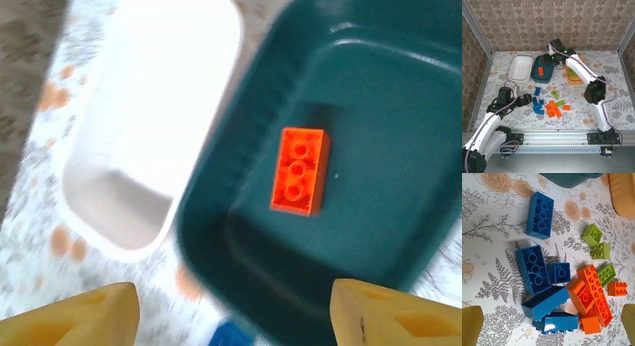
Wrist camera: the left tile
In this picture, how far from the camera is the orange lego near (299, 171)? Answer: ~25.3 cm
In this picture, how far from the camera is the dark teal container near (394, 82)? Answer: ~25.3 cm
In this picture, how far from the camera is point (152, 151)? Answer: ~36.6 cm
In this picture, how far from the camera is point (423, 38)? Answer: ~23.4 cm
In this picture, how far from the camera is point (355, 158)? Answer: ~26.1 cm
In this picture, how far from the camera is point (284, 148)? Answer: ~25.6 cm
